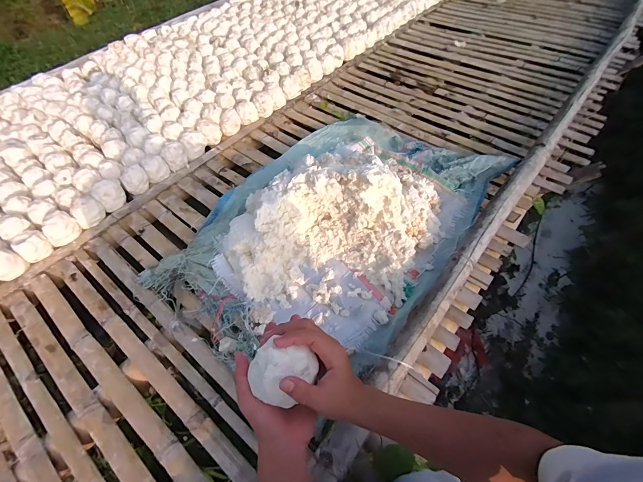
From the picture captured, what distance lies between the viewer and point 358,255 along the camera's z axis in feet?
2.83

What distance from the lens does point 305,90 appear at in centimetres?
138.2

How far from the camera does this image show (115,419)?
0.66 metres

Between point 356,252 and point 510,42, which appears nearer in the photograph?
point 356,252

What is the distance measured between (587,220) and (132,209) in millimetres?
2027

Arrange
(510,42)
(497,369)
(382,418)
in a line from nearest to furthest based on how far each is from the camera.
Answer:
1. (382,418)
2. (497,369)
3. (510,42)

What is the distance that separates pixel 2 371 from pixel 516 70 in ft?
6.39

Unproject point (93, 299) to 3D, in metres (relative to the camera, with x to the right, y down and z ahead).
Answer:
(-0.592, 0.151, 0.839)

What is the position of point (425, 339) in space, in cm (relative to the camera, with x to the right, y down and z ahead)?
(21.5, 20.4, 66.5)

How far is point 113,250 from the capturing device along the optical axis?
0.94m

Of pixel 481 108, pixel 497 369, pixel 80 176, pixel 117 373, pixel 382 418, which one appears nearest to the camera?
pixel 382 418

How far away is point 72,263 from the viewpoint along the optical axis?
0.92m

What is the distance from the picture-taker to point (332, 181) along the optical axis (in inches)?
32.86

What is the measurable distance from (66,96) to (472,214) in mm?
1567

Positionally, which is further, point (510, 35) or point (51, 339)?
point (510, 35)

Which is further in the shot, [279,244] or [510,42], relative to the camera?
[510,42]

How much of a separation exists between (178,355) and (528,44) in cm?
186.1

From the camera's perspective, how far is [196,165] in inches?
45.21

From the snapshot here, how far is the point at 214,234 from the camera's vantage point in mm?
912

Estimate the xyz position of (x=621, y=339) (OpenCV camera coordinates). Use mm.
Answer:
(985, 323, 1061)

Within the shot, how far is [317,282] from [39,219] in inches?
32.41

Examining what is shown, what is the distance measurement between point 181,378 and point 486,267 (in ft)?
2.56

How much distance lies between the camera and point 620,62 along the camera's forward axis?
50.09 inches
